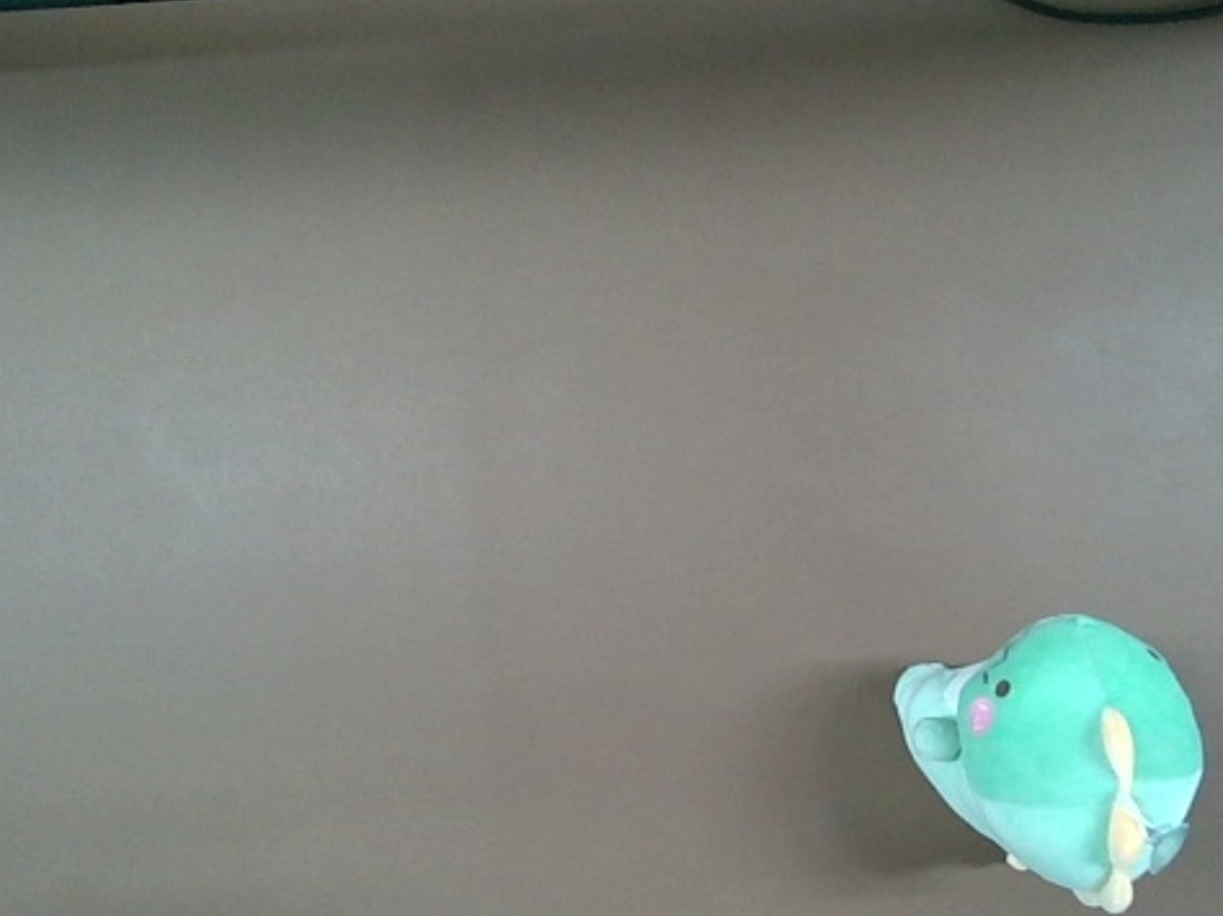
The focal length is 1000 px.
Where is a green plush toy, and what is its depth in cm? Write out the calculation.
Pixel: (1064, 746)
Edges: (983, 662), (1177, 848)
Size in pixels = sqrt((1177 - 983)^2 + (848 - 662)^2) = 269 px
Real size: about 11.2 cm
Depth = focal length * real size / size in pixels = 1000 * 11.2 / 269 = 41.6 cm
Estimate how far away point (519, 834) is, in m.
0.615
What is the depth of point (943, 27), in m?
0.588
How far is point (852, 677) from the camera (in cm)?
60.5
